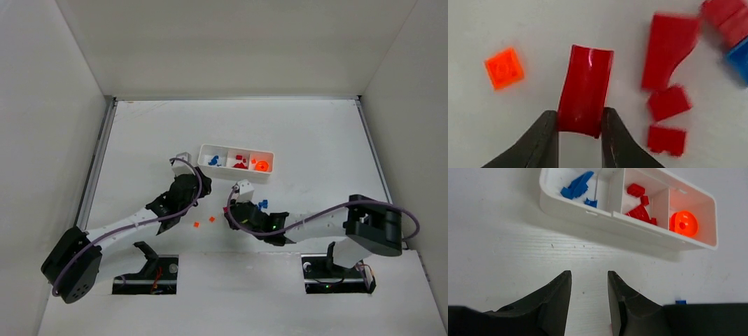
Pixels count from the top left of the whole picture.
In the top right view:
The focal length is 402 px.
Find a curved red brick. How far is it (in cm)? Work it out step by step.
Position in the image: (586, 86)
Edges: (577, 132), (591, 48)
Apparent span = √((591 - 577)² + (132 - 48)²) = 85 px
Real span ≈ 3.2 cm
Distance from the camera = focal length · real span / apparent span = 402 · 3.2 / 85 = 15.1 cm
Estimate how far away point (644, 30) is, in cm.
18.1
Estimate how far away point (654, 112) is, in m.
0.165
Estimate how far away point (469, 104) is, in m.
0.202
